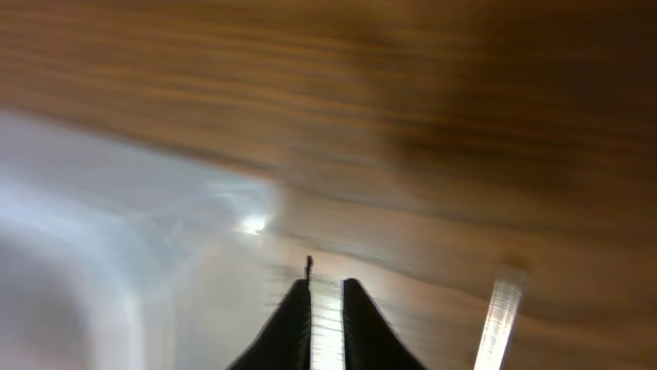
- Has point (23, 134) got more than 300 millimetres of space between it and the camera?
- no
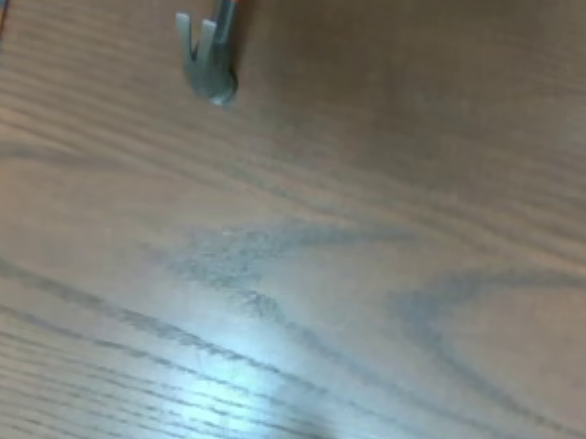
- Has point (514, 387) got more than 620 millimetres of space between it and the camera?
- no
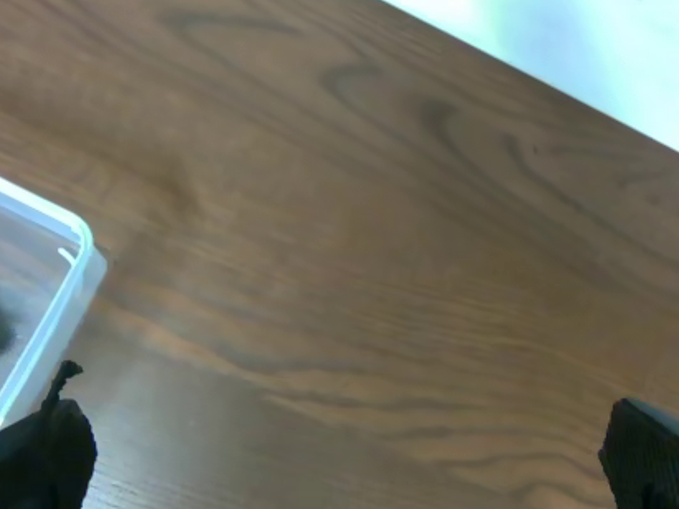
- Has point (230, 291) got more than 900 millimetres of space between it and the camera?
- no
